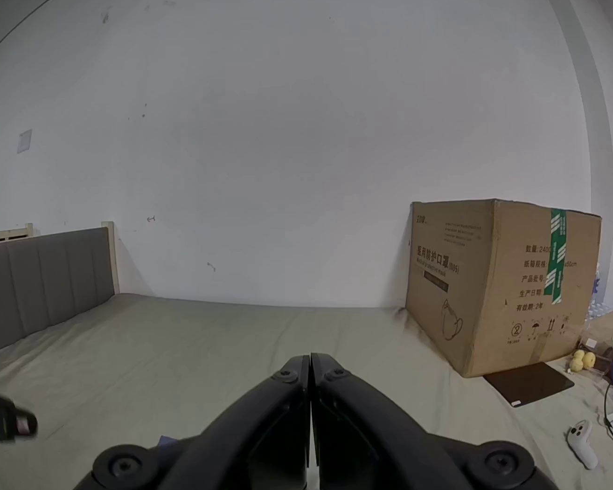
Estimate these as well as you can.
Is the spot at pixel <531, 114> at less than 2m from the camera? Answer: yep
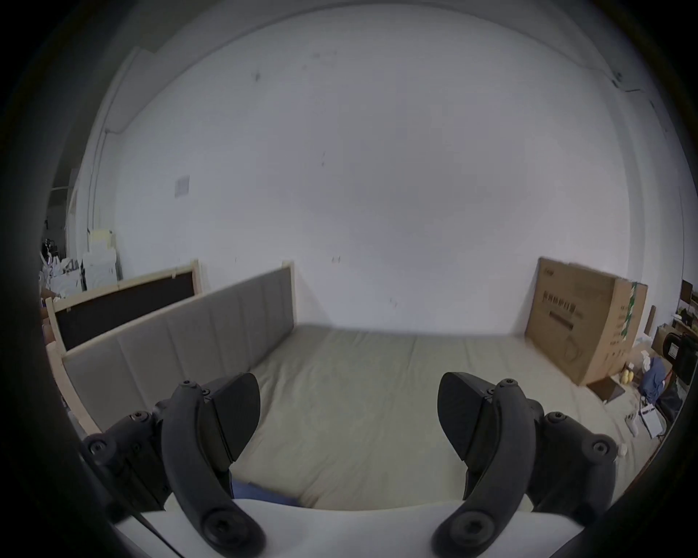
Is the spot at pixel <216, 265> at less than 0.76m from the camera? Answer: nope
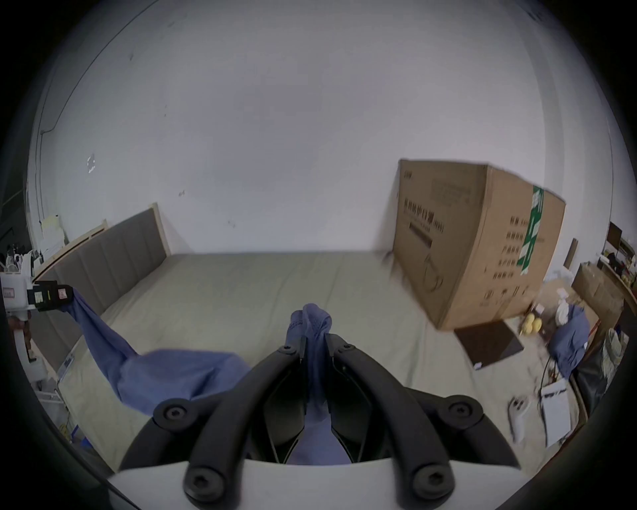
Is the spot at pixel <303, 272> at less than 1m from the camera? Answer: yep
